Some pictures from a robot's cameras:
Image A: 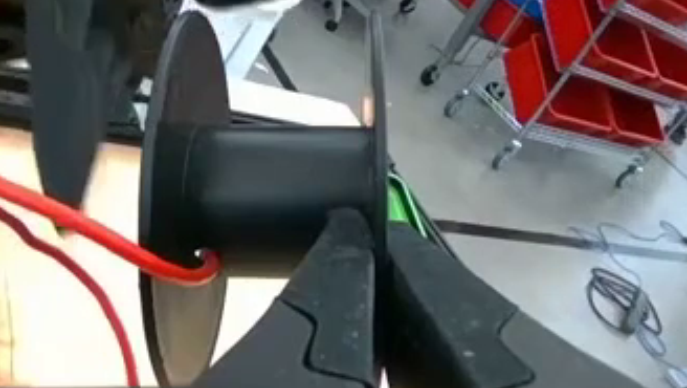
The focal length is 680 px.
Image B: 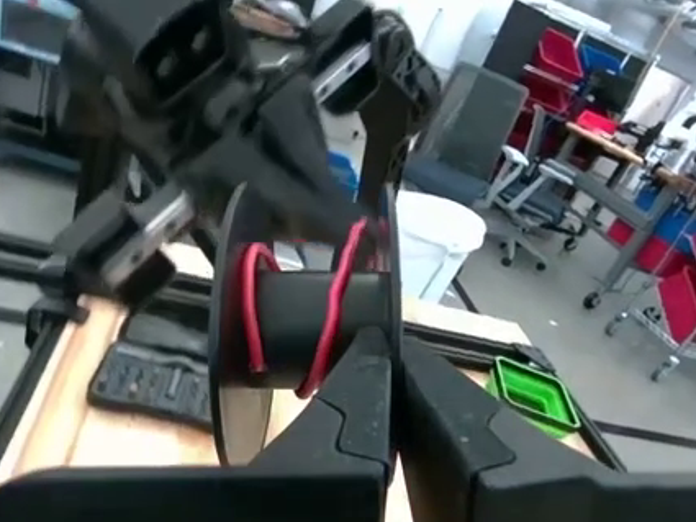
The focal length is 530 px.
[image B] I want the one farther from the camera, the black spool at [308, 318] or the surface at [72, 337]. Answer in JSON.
{"estimate": "surface at [72, 337]"}

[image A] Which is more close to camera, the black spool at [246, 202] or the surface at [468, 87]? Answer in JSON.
{"estimate": "black spool at [246, 202]"}

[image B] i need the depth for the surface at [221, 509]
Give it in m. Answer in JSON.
{"estimate_m": 0.03}

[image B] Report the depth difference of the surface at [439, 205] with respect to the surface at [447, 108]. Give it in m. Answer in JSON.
{"estimate_m": -1.04}

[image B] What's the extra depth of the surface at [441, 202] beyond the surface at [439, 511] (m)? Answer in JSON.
{"estimate_m": 2.12}

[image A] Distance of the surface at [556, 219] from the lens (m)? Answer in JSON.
{"estimate_m": 3.15}

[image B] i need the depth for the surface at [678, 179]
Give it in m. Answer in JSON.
{"estimate_m": 3.16}

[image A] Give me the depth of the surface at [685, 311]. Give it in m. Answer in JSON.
{"estimate_m": 3.08}

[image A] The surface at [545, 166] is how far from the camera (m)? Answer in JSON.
{"estimate_m": 3.62}

